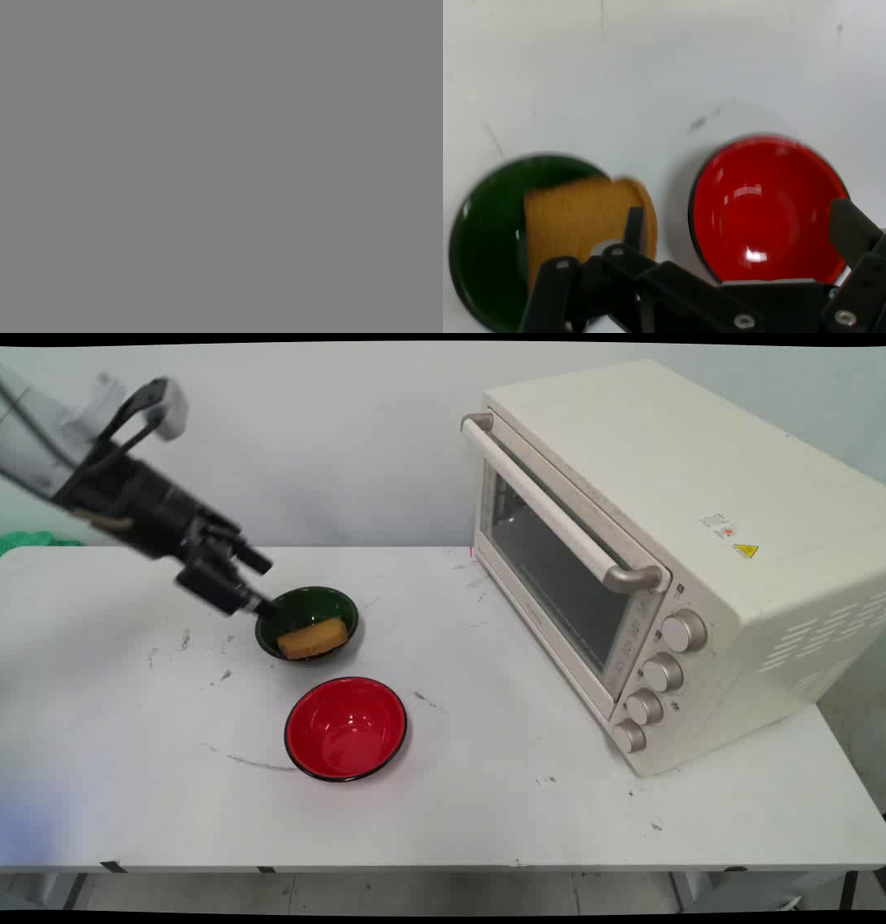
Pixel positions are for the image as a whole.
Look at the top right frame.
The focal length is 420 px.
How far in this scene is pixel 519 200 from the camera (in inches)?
12.25

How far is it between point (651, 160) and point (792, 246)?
0.13 meters

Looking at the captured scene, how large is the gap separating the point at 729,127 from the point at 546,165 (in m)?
0.16

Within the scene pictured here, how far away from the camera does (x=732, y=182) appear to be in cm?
33.7

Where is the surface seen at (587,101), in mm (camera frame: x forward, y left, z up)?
(349, 64, 54)

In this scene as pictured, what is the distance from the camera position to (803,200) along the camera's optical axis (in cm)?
33.1

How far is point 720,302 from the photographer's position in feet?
0.33

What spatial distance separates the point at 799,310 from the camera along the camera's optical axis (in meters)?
0.11

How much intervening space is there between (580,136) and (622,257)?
0.23 m

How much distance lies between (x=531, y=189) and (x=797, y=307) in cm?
24.5

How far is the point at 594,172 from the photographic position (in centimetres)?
32.2

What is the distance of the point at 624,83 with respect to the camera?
358mm

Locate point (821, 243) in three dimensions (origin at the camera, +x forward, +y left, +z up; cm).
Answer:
(31.8, -11.8, -5.8)

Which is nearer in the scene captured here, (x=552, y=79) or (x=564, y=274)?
(x=564, y=274)

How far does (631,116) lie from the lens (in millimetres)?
352

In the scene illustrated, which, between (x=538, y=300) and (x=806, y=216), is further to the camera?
(x=806, y=216)
